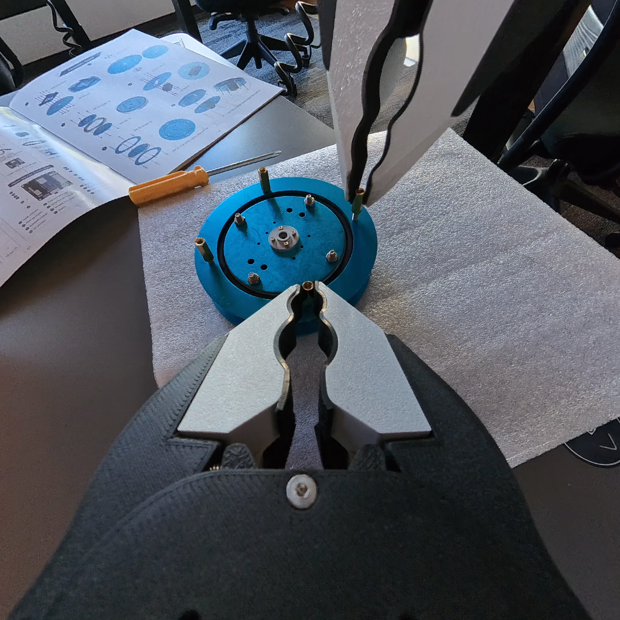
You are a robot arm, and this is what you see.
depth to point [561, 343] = 0.15 m
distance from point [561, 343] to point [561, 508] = 0.08 m
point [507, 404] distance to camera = 0.14 m
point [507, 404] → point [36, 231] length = 0.35 m
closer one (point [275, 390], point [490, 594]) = Point [490, 594]
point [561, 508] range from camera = 0.12 m
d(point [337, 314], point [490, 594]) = 0.08 m
